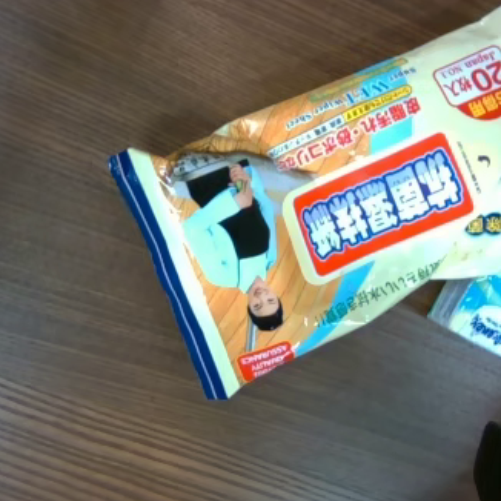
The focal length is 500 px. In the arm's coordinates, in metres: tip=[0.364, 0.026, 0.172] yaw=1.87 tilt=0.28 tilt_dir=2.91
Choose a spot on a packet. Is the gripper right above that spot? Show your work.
Packet: pixel (308, 211)
Where the gripper would land: (181, 278)
Gap right in the image ≈ 0.062 m
Gap up in the image ≈ 0.032 m
Image right, in the arm's axes = (cos(yaw), sin(yaw)) = (cos(1.87), sin(1.87)) = (-0.295, 0.956)
Image up, in the arm's axes = (-sin(yaw), cos(yaw)) = (-0.956, -0.295)
Move = gap right × image right + gap up × image up = 0.062 × (-0.295, 0.956) + 0.032 × (-0.956, -0.295) = (-0.049, 0.050) m
New position = tip + move = (0.364, 0.026) + (-0.049, 0.050) = (0.315, 0.076) m
Distance to move = √((-0.049)² + 0.050²) = 0.070 m
Lined up (within 0.02 m)? 0.070 ≥ 0.02, so no
